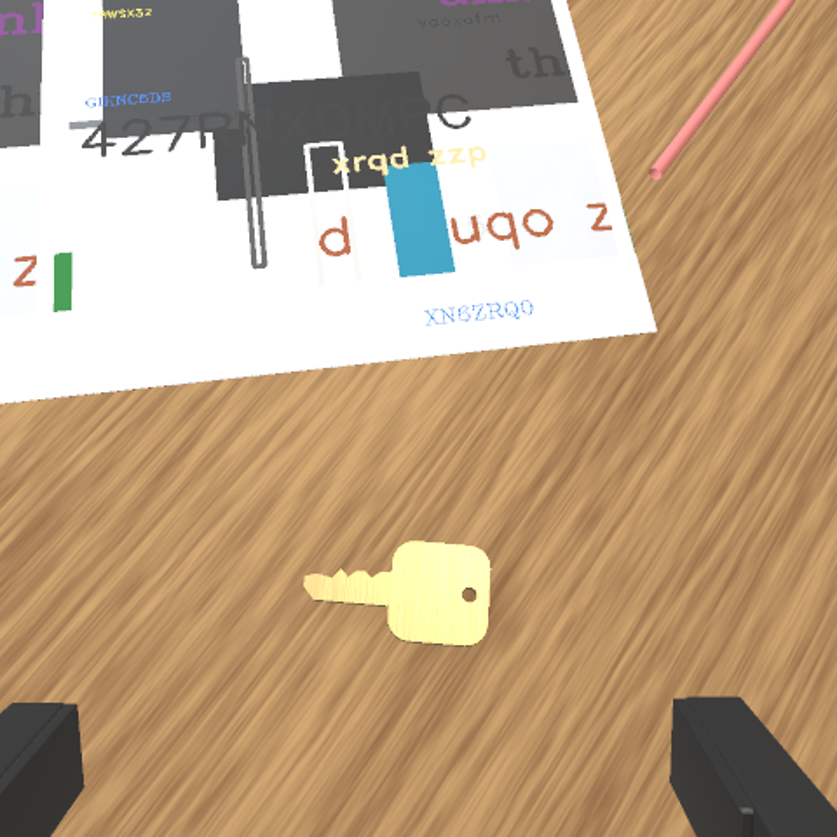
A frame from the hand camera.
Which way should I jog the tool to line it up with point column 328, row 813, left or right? Easy: left.
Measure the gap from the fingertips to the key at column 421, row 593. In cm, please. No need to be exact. roughly 7 centimeters
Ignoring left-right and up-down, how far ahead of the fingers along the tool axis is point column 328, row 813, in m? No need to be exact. 0.05 meters forward.
